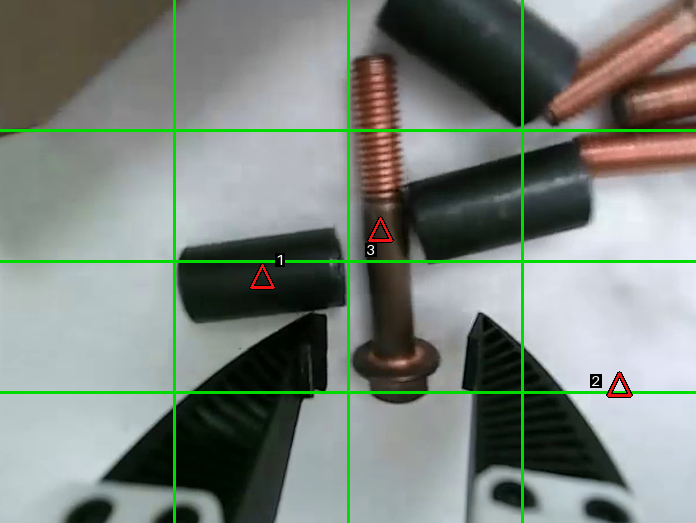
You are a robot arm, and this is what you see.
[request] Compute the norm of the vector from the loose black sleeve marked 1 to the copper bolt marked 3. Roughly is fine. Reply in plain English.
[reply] The straight-line distance between the loose black sleeve marked 1 and the copper bolt marked 3 is 1 inch.
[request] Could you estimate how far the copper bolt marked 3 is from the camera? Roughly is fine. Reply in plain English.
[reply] The depth at the copper bolt marked 3 is 5 inches.
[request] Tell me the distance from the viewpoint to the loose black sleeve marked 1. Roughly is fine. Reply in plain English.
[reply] The loose black sleeve marked 1 appears at a camera distance of 5 inches.
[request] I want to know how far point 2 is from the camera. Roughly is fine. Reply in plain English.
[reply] From the viewpoint of this photo, point 2 is 5 inches away.
